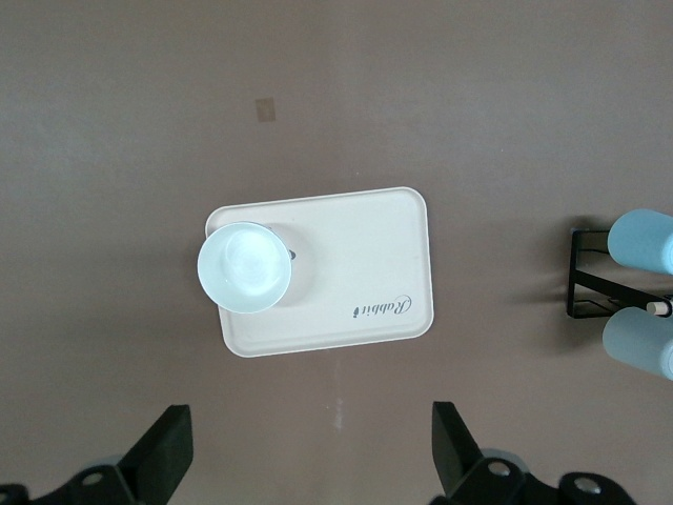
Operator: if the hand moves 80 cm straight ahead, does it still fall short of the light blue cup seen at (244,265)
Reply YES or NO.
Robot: NO
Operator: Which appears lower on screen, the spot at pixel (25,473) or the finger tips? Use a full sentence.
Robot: In the image, the spot at pixel (25,473) appears lower than the finger tips.
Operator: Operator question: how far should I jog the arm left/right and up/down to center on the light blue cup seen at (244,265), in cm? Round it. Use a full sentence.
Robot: The sideways and vertical offset from the gripper's axis to the light blue cup seen at (244,265) is 12 cm to the left and 2 cm up.
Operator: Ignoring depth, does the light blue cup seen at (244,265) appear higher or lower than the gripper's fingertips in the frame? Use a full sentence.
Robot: In the frame, the light blue cup seen at (244,265) appears higher than the gripper's fingertips.
